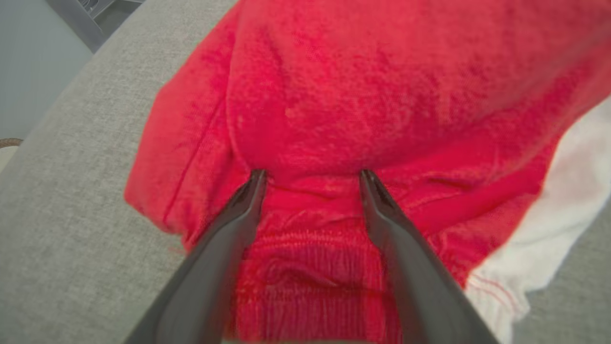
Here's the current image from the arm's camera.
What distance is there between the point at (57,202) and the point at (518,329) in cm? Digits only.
19.8
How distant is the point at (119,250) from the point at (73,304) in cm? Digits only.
2.6
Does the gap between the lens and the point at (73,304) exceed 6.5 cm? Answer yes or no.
yes
